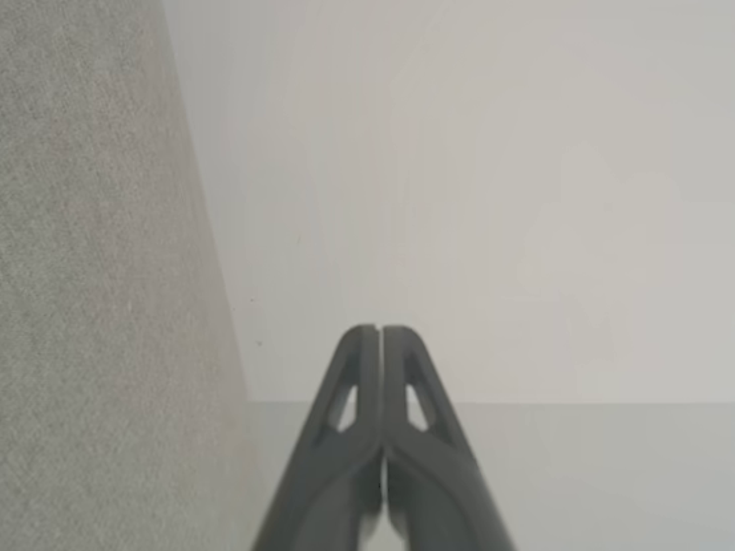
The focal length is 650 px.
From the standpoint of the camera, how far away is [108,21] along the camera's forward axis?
12.16 inches

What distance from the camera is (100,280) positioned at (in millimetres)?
288

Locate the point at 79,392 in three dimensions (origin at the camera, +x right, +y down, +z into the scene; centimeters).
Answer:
(-11.5, 4.7, 26.2)

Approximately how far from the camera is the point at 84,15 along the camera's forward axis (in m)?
0.284

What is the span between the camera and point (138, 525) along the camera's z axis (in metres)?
0.312

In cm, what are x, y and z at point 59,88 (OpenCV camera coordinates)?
(-12.0, -7.4, 25.8)

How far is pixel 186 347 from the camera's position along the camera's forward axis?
40.4 cm

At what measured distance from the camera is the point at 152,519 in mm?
329

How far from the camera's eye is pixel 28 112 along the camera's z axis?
0.771 ft

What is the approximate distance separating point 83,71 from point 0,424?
15.3cm

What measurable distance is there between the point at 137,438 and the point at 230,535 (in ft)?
0.635

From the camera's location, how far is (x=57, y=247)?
25.1 centimetres

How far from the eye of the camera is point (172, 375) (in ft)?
1.222

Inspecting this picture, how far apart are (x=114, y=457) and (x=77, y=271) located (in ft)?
0.286

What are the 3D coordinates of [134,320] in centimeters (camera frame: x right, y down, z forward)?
(-11.4, 2.3, 32.5)
